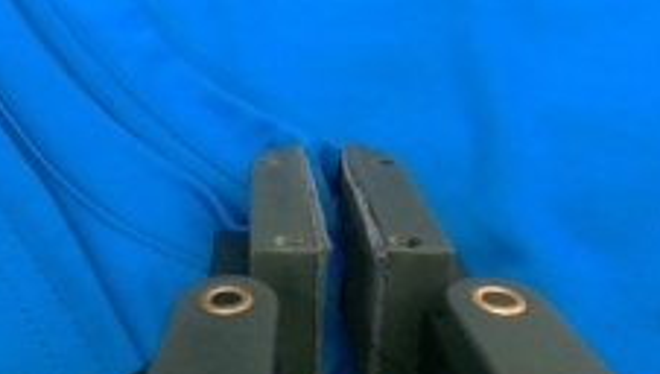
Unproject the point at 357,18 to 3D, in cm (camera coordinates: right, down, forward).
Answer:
(0.6, -3.8, 14.4)

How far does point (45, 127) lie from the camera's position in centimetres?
11.9

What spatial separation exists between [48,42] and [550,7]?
0.363 feet

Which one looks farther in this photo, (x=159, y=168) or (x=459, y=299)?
(x=159, y=168)

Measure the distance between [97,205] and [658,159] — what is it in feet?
0.328

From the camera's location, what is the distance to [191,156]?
0.385ft

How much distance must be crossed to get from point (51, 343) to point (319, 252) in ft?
0.149

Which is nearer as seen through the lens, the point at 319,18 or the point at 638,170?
the point at 638,170

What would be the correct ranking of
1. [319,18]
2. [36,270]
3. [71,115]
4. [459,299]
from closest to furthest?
[459,299] < [36,270] < [71,115] < [319,18]

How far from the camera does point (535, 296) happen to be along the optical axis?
75 millimetres

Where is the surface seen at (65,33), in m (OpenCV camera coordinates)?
(-0.059, -0.034, 0.135)

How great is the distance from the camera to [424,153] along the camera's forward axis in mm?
123

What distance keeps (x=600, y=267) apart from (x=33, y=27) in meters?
0.124

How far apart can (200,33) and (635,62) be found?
91mm

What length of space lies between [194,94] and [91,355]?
0.187 ft

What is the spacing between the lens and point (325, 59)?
13.7 centimetres

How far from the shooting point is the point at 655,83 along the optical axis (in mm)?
129

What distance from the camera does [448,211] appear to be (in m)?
0.116

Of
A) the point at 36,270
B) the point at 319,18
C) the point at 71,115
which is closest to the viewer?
the point at 36,270

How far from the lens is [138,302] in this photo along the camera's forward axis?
0.097 m

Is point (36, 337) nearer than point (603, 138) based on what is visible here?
Yes

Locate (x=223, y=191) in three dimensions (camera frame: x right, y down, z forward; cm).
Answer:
(-1.9, 0.1, 11.2)

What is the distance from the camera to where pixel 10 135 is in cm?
11.8
